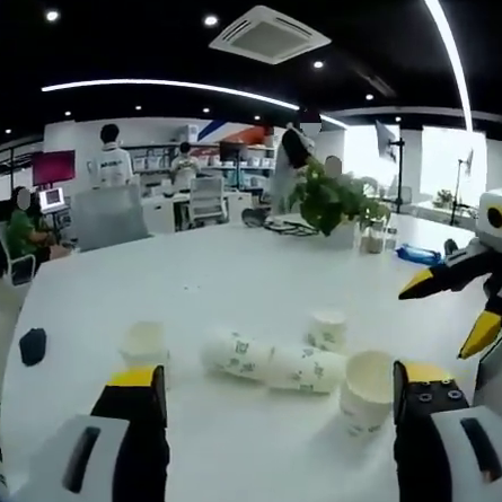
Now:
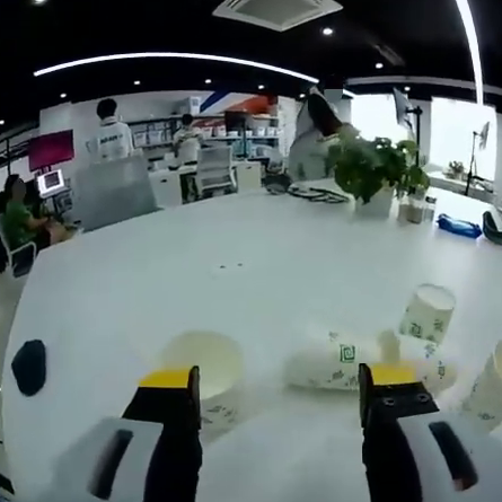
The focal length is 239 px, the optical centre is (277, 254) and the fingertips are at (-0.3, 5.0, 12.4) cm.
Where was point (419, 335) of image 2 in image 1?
[313, 344]
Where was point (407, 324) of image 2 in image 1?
[307, 334]
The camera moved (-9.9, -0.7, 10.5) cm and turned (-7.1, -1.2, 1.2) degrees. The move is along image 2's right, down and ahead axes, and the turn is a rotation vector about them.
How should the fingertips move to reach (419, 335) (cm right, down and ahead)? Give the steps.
Match in image 1: (313, 344)
Lens distortion: too large to triangulate
Depth by eye ~ 22.4 cm
Right of the camera ~ 15.9 cm
Down from the camera ~ 9.1 cm
Offset = (right, down, depth) - fingertips = (15.9, 9.1, 22.4) - (-0.3, 5.0, 12.4) = (16.2, 4.1, 10.0) cm
If I closed now, would that point be between the fingertips? no
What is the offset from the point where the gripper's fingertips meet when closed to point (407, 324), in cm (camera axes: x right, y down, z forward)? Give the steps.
Match in image 1: (307, 334)
Lens distortion: too large to triangulate
Depth by eye ~ 24.0 cm
Right of the camera ~ 15.1 cm
Down from the camera ~ 8.1 cm
Offset = (right, down, depth) - fingertips = (15.1, 8.1, 24.0) - (-0.3, 5.0, 12.4) = (15.4, 3.1, 11.6) cm
If I closed now, would that point be between the fingertips? no
